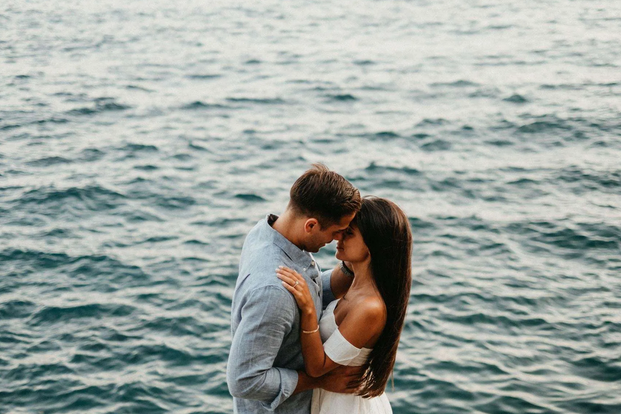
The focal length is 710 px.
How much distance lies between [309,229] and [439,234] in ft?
25.8

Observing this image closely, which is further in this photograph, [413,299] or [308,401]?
[413,299]

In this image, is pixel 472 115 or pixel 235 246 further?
pixel 472 115

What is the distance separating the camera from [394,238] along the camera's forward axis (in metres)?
3.96

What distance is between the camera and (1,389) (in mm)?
8095

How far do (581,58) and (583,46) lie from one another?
1215 millimetres

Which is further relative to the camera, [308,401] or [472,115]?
[472,115]

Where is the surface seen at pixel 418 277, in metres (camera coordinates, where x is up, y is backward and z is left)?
(-1.03, -10.35, -1.58)

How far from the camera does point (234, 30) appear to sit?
916 inches

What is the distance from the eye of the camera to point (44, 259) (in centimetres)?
1060

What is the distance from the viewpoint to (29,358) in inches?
338

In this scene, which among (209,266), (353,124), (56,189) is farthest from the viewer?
(353,124)

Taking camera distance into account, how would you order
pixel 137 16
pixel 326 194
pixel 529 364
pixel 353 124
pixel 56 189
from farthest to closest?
1. pixel 137 16
2. pixel 353 124
3. pixel 56 189
4. pixel 529 364
5. pixel 326 194

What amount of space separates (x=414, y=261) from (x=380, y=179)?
2848 millimetres

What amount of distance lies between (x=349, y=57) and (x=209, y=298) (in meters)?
12.5

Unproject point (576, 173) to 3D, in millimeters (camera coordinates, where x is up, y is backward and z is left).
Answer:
(633, -13259, -4969)

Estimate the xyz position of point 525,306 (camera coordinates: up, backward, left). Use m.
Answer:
(-1.35, -9.60, -2.90)

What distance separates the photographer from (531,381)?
8.26 meters

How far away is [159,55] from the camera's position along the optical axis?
20606mm

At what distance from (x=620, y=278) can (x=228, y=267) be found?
18.6ft

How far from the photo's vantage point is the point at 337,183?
373 centimetres

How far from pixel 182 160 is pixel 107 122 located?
2740 mm

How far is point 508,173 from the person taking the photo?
13335 mm
